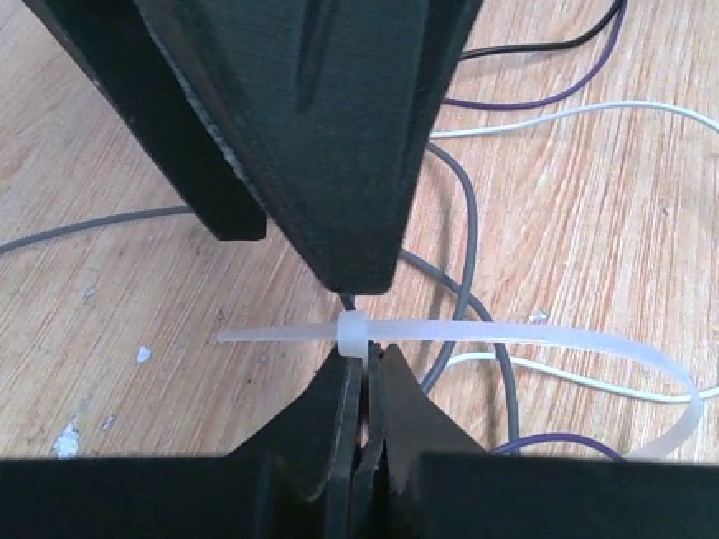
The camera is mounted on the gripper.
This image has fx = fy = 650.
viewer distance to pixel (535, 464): 3.4 cm
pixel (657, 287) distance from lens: 18.3 cm
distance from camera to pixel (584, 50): 23.4 cm
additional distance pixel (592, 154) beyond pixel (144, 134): 7.1 cm
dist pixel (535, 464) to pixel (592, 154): 19.5 cm
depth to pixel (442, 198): 21.3 cm
